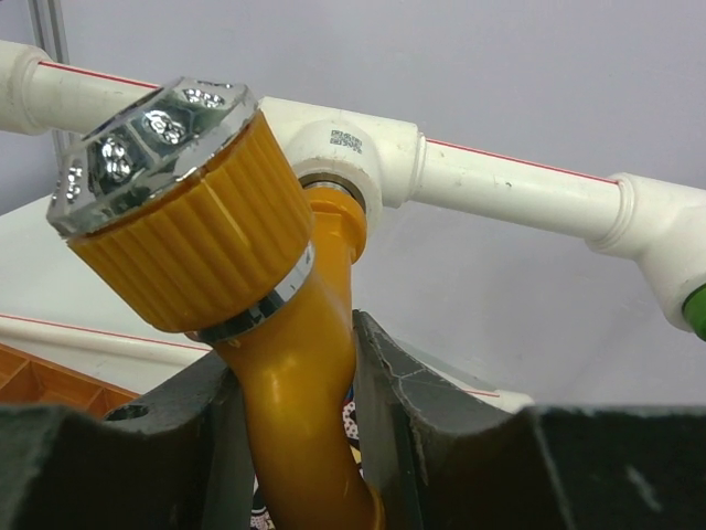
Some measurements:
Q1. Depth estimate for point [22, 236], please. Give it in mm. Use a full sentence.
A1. The z-distance from the camera to point [22, 236] is 653 mm.

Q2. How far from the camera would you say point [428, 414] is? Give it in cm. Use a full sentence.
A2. The range from the camera to point [428, 414] is 7.3 cm.

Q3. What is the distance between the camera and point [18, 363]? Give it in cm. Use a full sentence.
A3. The camera sees point [18, 363] at a depth of 46.7 cm.

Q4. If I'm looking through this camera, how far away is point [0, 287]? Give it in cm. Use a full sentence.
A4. The distance from the camera to point [0, 287] is 57.2 cm.

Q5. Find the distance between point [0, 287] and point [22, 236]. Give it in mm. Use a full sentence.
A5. Going straight from point [0, 287] to point [22, 236] covers 111 mm.

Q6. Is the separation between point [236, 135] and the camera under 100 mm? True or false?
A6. true

